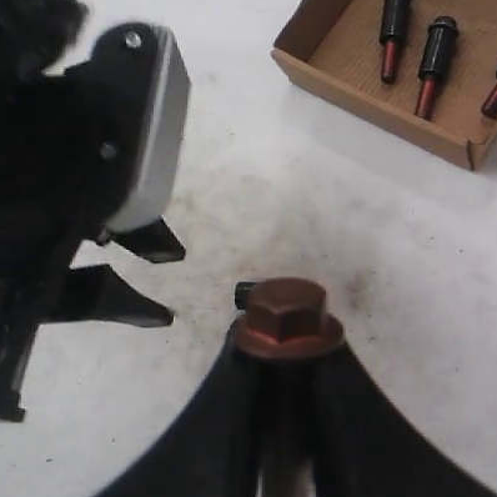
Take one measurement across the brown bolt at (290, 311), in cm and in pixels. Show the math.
Actual size: about 1.4 cm
Edges: (290, 277), (290, 359)
Apparent size = 359 - 277 = 82 px
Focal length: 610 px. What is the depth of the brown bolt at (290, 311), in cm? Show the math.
Distance = focal length * actual size / apparent size = 610 * 1.4 / 82 = 10.4 cm
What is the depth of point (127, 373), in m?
0.40
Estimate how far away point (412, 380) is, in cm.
34.8
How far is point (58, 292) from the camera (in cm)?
24.3
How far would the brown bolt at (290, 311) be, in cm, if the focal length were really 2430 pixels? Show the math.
Distance = focal length * actual size / apparent size = 2430 * 1.4 / 82 = 41.5 cm
